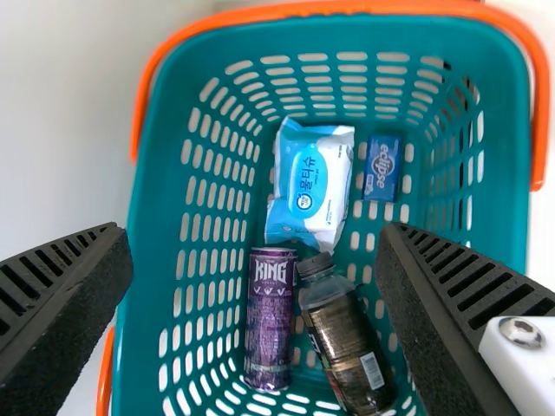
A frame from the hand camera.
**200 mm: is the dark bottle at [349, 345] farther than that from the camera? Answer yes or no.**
Yes.

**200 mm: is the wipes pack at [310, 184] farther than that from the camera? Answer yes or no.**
Yes.

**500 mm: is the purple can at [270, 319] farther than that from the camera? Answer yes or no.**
No.

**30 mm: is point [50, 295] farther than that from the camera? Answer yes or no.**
Yes.

